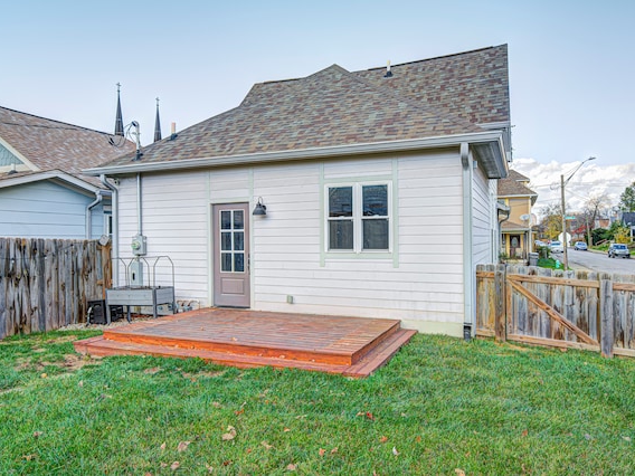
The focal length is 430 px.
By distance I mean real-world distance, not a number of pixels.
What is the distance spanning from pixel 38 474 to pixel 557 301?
5.98 m

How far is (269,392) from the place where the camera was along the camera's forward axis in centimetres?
387

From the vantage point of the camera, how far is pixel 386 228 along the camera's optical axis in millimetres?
6701

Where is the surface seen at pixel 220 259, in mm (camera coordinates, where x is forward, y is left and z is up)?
(7913, 1789, -403)

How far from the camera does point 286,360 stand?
4.83m

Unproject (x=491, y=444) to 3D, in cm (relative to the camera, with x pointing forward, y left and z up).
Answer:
(293, -119, -141)

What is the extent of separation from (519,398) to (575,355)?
2.18 meters

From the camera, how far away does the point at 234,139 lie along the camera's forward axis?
321 inches

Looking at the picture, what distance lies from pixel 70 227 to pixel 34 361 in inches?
238

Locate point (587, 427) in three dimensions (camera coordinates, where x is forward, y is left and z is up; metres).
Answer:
(3.25, -2.04, -1.43)

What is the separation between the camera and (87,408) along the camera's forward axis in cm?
348

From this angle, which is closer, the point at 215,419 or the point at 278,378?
the point at 215,419

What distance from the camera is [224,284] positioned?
7.86 meters

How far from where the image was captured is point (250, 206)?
7.57 metres

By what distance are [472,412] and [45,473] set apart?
301 centimetres

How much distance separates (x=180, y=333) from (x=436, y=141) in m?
4.40

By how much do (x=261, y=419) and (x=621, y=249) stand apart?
43.8 meters

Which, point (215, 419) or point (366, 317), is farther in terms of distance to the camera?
point (366, 317)

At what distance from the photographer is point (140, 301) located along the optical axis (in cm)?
743

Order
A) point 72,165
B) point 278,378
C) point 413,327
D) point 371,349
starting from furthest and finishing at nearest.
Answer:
point 72,165
point 413,327
point 371,349
point 278,378

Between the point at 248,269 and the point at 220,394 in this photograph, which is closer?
the point at 220,394

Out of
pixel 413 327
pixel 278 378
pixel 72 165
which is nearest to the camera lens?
pixel 278 378

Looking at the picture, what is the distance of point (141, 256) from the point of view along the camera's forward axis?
840cm
